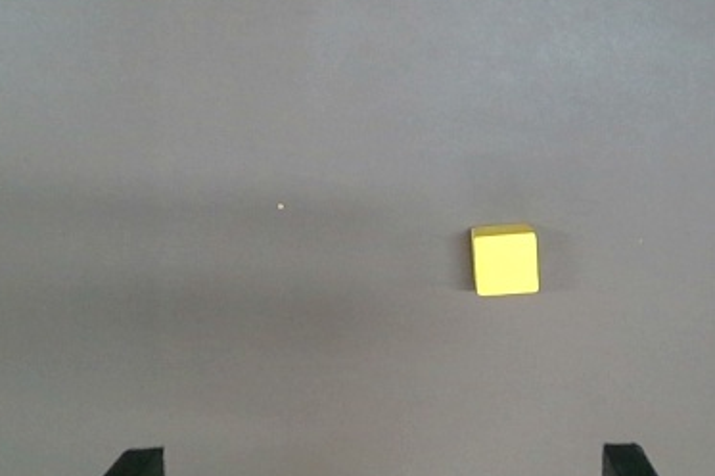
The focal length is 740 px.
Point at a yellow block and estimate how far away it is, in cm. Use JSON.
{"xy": [505, 261], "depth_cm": 59.5}
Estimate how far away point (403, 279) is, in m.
0.648
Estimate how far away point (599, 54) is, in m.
0.623
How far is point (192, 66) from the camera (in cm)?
62.6
